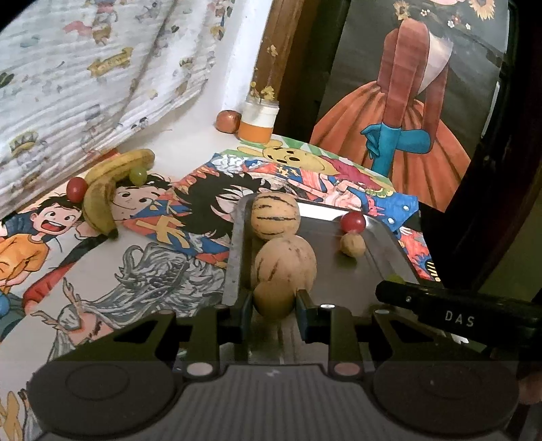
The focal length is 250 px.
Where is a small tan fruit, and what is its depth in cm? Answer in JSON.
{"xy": [352, 245], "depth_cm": 26.2}
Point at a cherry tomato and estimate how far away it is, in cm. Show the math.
Position in the image: (353, 222)
Opposite edges: (339, 222), (366, 222)
Span in pixels = 366 - 339 = 27 px
Real span ~ 3.4 cm
Distance = focal length * real span / span in pixels = 250 * 3.4 / 27 = 31.5 cm
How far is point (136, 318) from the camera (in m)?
0.149
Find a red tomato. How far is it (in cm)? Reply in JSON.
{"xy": [76, 189], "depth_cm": 22.0}
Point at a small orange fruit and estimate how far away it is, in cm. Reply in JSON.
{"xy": [229, 121], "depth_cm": 56.1}
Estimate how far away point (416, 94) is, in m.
0.641
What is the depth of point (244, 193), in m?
0.340
